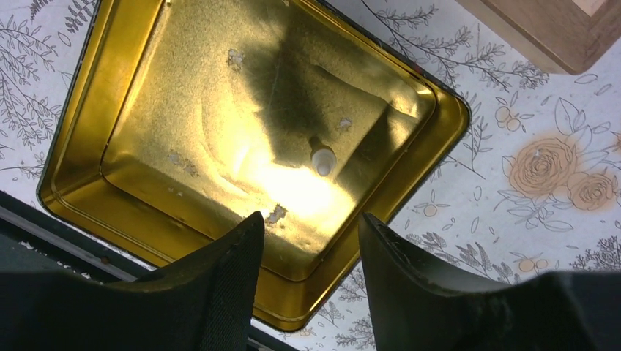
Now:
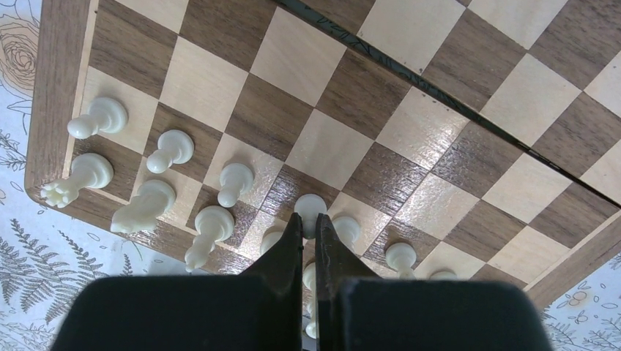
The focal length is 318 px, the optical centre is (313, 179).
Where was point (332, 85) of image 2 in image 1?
out of view
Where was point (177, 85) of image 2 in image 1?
out of view
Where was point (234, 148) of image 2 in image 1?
out of view
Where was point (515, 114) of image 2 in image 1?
out of view
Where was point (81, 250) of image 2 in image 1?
out of view
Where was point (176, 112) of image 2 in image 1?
out of view
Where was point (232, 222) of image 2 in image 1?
out of view
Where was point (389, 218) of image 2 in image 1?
out of view
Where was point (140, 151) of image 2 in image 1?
out of view
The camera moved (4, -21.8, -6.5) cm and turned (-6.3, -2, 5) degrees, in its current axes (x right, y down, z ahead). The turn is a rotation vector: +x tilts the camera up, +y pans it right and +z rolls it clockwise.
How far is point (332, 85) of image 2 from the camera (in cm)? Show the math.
In image 1: out of view, so can't triangulate
Depth by eye ≈ 13.1 cm
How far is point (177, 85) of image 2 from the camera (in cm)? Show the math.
In image 1: out of view, so can't triangulate
Depth by eye ≈ 13.4 cm
